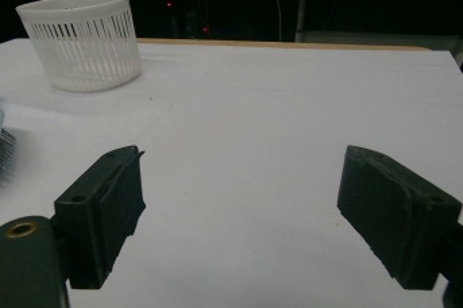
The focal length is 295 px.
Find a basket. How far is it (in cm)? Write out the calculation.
Location: (81, 42)
Edges: (37, 52), (134, 33)
Span in pixels = sqrt((134 - 37)^2 + (52 - 33)^2) = 99 px
Actual span ≈ 11.4 cm
Distance = focal length * actual span / span in pixels = 295 * 11.4 / 99 = 34.0 cm
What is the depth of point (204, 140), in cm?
25.1
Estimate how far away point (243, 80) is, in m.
0.35
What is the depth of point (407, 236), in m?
0.07
